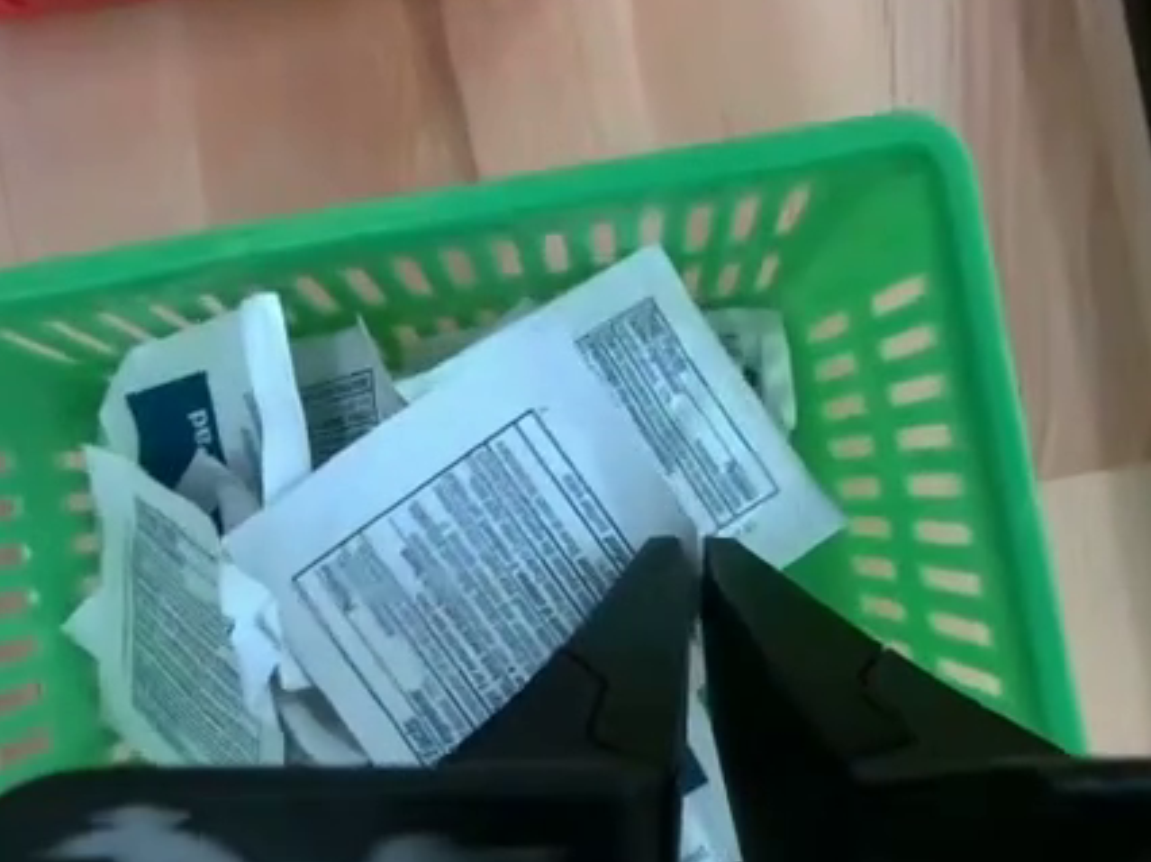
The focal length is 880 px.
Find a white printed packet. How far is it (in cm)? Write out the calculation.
Location: (436, 558)
Edge pixels: (305, 667), (633, 429)
Size in pixels = √((633 − 305)² + (667 − 429)²) = 405 px
Real size ≈ 5.2 cm
Depth = focal length × real size / size in pixels = 880 × 5.2 / 405 = 11.3 cm
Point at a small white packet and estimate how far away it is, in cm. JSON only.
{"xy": [203, 385], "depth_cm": 11.7}
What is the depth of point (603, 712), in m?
0.064
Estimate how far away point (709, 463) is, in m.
0.122
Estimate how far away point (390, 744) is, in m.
0.110
